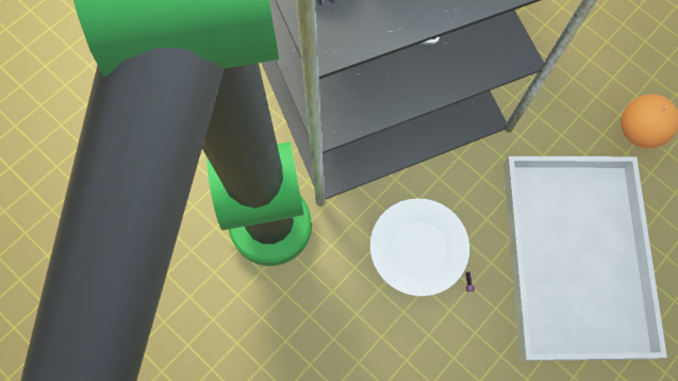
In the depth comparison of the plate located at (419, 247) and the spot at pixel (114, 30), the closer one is the spot at pixel (114, 30).
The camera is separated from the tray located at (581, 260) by 36 inches.
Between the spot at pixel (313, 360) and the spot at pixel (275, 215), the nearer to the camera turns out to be the spot at pixel (275, 215).
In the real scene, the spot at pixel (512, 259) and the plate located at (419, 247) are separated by 5 inches, point to point.
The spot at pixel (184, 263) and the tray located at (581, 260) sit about 23 inches from each other.
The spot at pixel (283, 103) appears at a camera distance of 39 inches.
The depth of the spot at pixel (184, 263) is 36 inches.
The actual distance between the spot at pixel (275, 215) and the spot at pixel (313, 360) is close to 10 inches.
